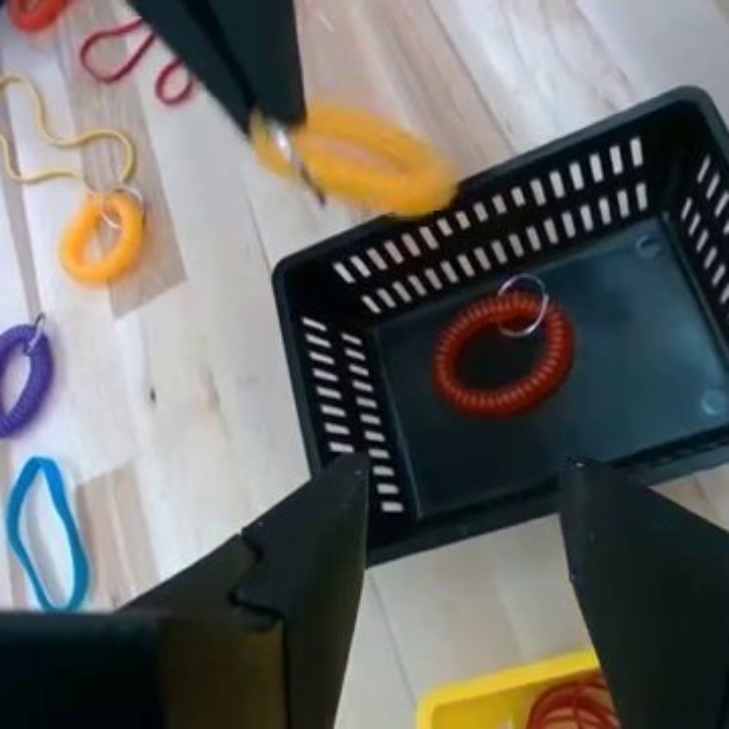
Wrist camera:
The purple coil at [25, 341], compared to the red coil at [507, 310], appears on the left side in the image.
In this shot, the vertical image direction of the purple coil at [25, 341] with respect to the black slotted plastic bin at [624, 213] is down.
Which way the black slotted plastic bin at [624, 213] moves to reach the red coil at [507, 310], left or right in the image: left.
